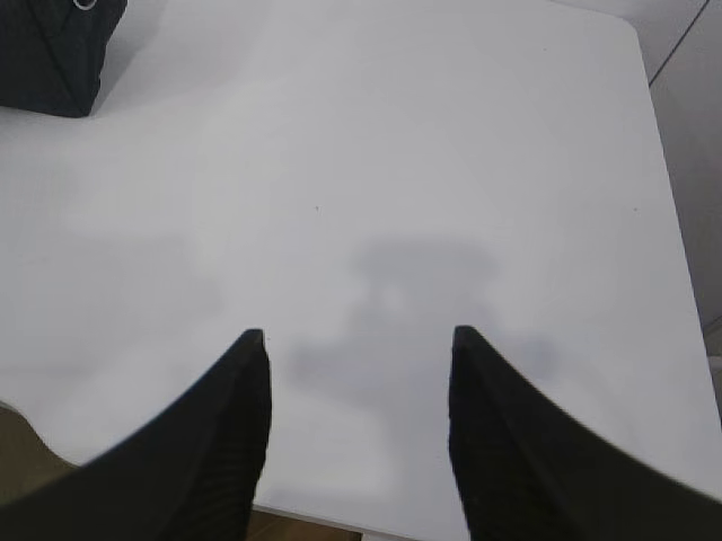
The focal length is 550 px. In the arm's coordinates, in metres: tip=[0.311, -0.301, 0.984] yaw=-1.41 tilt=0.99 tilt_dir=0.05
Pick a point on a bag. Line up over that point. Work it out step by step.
Bag: at (53, 40)
Spot straight below the gripper: (288, 507)
Gap right in the picture: about -0.182 m
Gap up in the picture: about 0.291 m
Picture right, in the arm's axes = (cos(yaw), sin(yaw)) = (cos(-1.41), sin(-1.41)) = (0.160, -0.987)
Picture up, in the arm's axes = (-sin(yaw), cos(yaw)) = (0.987, 0.160)
Move = gap right * picture right + gap up * picture up = -0.182 * (0.160, -0.987) + 0.291 * (0.987, 0.160) = (0.258, 0.226) m
New position = tip + move = (0.311, -0.301) + (0.258, 0.226) = (0.569, -0.075) m
Length of the move = sqrt(0.258^2 + 0.226^2) = 0.343 m
Lined up already (within 0.02 m)? 0.343 >= 0.02, so no
